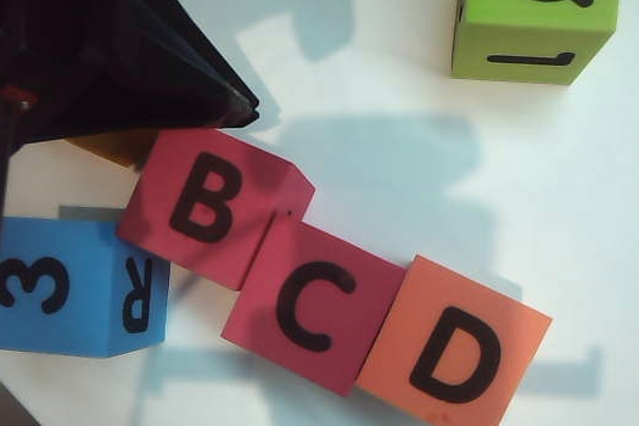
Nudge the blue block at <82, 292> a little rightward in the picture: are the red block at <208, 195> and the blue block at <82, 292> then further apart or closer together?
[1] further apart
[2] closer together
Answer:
2
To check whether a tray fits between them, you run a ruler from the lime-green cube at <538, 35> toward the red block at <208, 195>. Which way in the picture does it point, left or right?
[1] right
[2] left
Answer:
2
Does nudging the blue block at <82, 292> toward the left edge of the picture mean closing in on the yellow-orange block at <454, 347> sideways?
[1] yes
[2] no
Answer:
2
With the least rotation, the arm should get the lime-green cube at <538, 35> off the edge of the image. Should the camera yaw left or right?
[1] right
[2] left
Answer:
2
